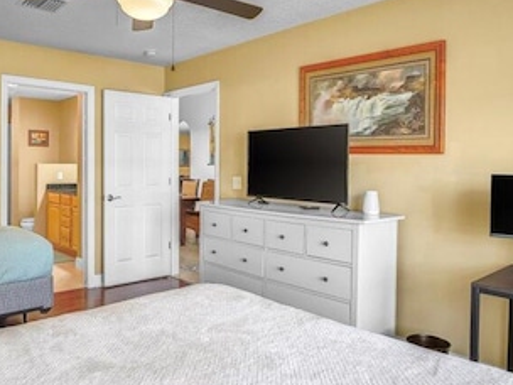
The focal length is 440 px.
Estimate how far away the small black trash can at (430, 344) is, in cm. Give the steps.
Edges: (406, 336), (451, 348)
Real size ≈ 29.3 cm
Size in pixels = √((451 − 406)² + (348 − 336)²) = 47 px
Distance = focal length × real size ÷ size in pixels = 440 × 29.3 ÷ 47 = 274.3 cm
